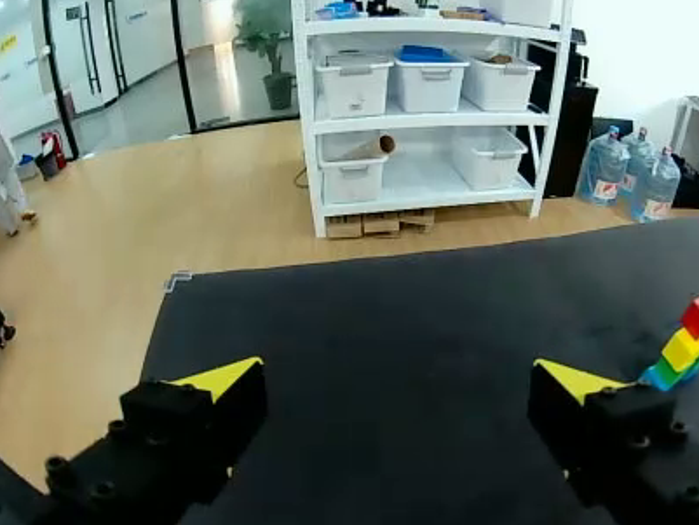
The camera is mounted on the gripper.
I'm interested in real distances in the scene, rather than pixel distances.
Measured point to point, point x=140, y=309 and point x=560, y=96 are two hundred nine centimetres apart.
From the camera's viewpoint, the farther of point x=485, y=107 and point x=379, y=306 is point x=485, y=107.
Taking depth into account, point x=485, y=107 and point x=443, y=4 are sixty-three centimetres apart.
